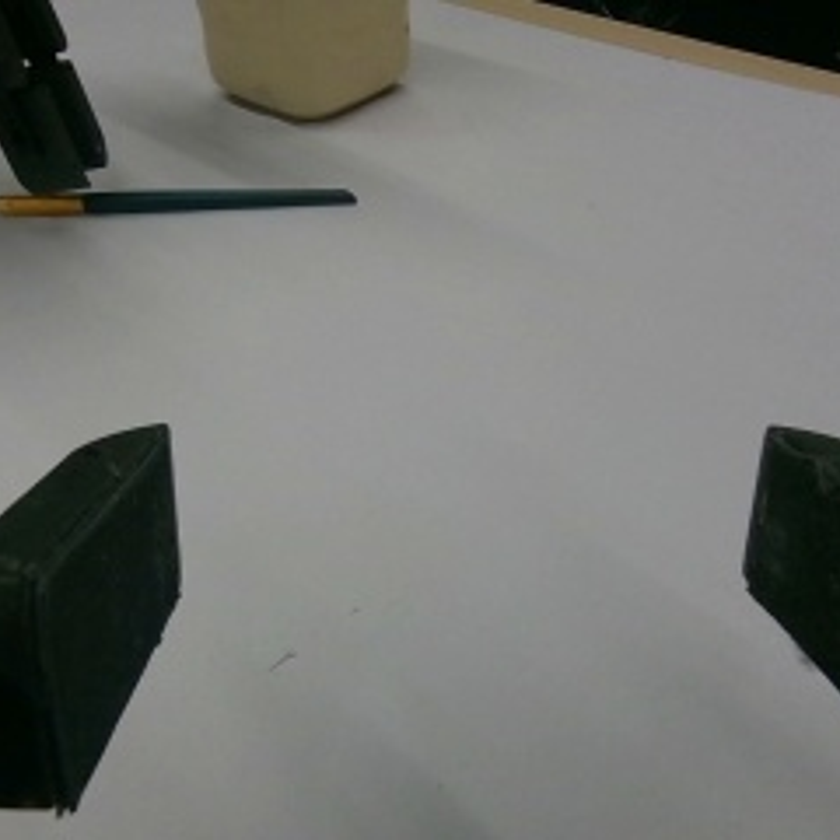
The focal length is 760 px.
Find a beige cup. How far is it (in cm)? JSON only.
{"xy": [309, 57], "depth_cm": 33.5}
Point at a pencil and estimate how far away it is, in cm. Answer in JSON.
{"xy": [145, 201], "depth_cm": 30.4}
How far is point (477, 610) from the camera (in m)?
0.170
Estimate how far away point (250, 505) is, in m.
0.194
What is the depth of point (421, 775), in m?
0.145
